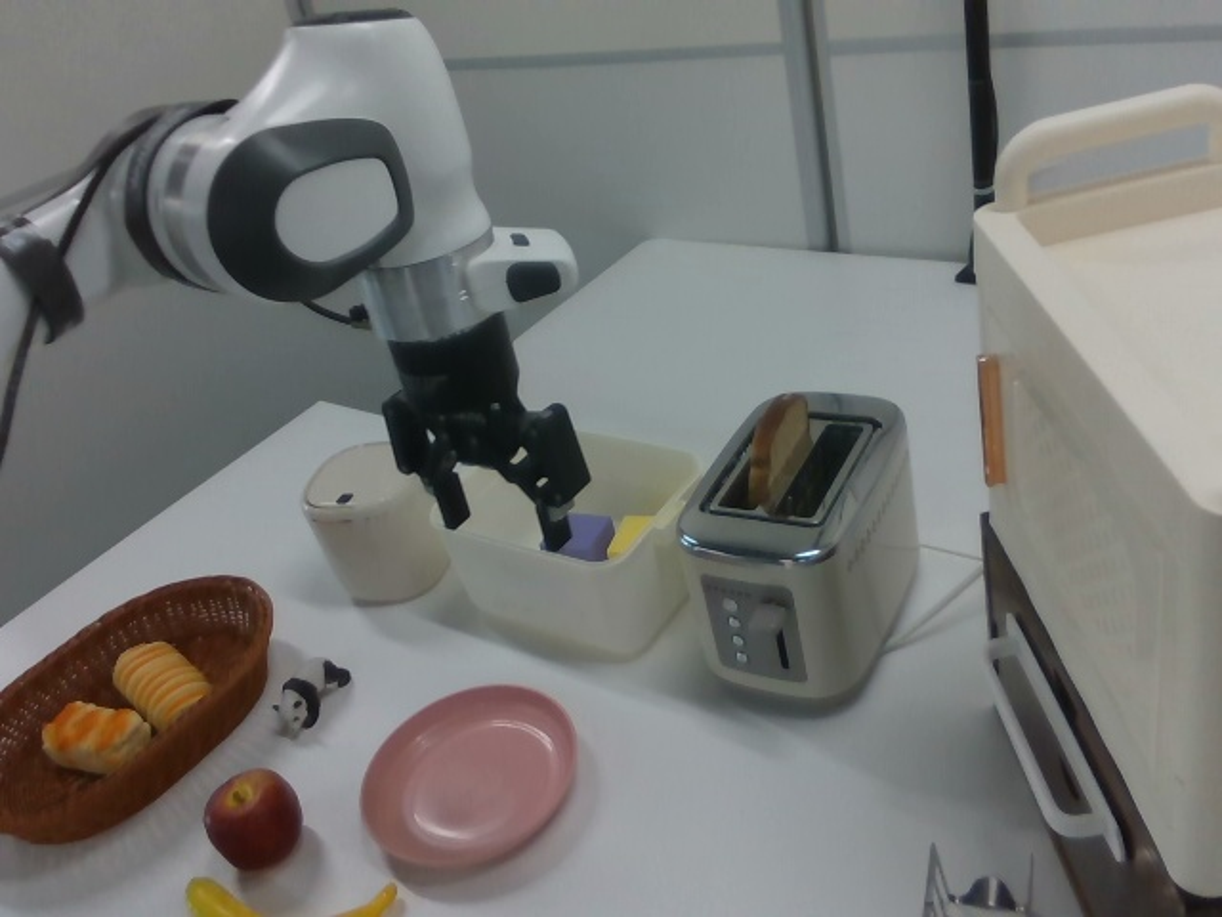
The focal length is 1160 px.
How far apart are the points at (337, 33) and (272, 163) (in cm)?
8.5
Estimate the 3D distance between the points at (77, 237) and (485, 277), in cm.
22.1
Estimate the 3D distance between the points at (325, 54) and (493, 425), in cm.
24.2
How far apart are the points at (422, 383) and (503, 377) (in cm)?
4.9
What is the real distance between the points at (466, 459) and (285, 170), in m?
0.25
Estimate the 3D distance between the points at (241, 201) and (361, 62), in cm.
10.3
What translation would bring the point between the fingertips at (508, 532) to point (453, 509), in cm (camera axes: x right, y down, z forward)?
-4.0, -1.5, 1.5
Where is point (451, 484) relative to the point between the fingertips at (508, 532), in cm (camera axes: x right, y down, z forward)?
-4.1, -3.3, 1.0
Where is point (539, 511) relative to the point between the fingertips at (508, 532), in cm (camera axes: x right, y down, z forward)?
2.4, -1.7, -5.0
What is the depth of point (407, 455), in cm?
80.0
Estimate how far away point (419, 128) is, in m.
0.63
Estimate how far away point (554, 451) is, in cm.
71.9
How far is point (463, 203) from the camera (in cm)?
66.6
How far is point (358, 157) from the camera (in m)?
0.59
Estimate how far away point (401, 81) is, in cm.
61.7
